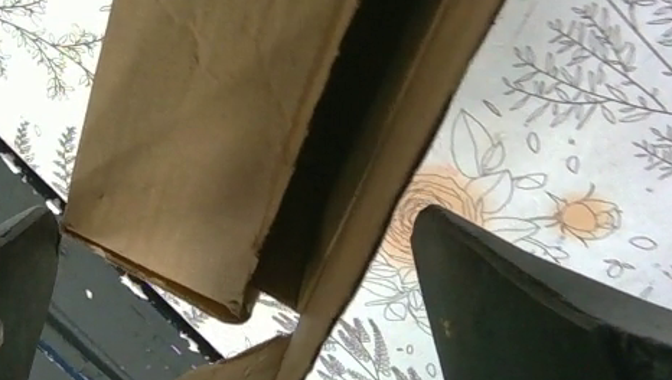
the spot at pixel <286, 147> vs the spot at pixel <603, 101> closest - the spot at pixel <286, 147>
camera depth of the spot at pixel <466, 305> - 4.8 inches
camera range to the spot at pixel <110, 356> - 11.0 inches
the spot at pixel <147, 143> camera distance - 5.2 inches
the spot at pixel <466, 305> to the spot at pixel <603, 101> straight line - 4.9 inches
